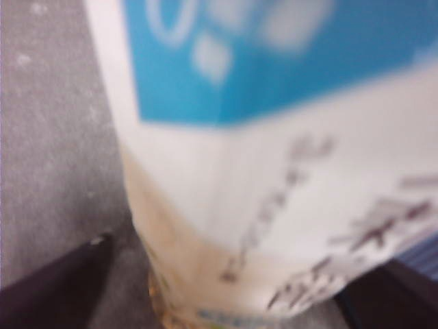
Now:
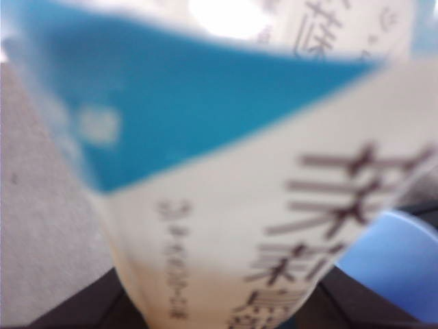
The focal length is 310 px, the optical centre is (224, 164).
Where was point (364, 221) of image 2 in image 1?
moved
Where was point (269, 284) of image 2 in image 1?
moved
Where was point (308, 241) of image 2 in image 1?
moved
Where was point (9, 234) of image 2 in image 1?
out of view
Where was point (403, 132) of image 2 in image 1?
out of view
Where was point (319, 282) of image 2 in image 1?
on the gripper
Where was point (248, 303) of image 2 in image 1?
moved
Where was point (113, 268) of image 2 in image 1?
on the gripper
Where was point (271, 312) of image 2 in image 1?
moved
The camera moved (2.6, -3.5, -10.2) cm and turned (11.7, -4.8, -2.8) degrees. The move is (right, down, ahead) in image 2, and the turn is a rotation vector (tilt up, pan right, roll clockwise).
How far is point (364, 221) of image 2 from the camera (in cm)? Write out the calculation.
In image 1: it moved, so can't triangulate
Depth: about 5.6 cm
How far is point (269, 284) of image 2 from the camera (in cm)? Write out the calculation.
In image 1: it moved, so can't triangulate
Depth: about 5.7 cm
